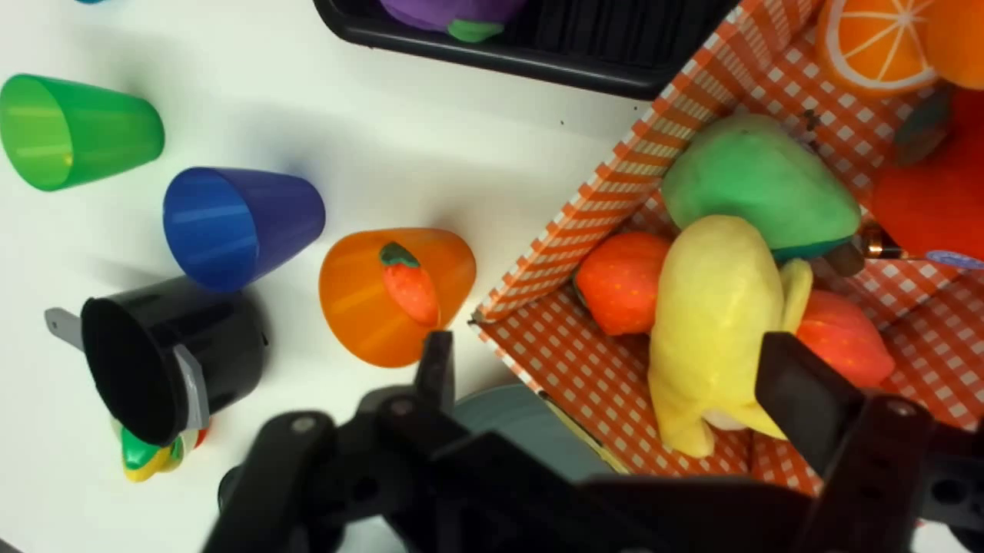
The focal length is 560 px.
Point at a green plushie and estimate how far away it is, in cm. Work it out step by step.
Position in the image: (746, 175)
Opposite edges: (692, 143), (822, 254)
Span in the image = √((822 - 692)² + (254 - 143)²) = 171 px
Real span ≈ 7.4 cm
Distance from the camera = focal length · real span / span in the image = 560 · 7.4 / 171 = 24.2 cm
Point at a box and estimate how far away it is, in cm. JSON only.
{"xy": [753, 71], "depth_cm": 25.2}
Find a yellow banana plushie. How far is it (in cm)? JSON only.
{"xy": [733, 300], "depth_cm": 22.6}
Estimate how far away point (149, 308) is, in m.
0.40
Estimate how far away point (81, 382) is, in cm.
59.0
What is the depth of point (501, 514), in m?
0.08
